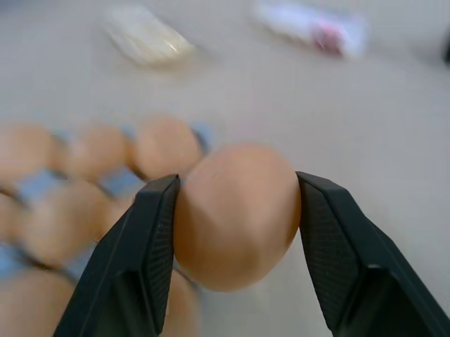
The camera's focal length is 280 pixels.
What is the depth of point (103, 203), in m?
0.133
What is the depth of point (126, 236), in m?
0.064
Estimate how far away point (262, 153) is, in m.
0.097
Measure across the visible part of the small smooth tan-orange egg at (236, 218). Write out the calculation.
Real size ≈ 4.9 cm
Endpoints: (231, 290), (243, 144)
Size in pixels = √((243 - 231)² + (290 - 144)²) = 146 px
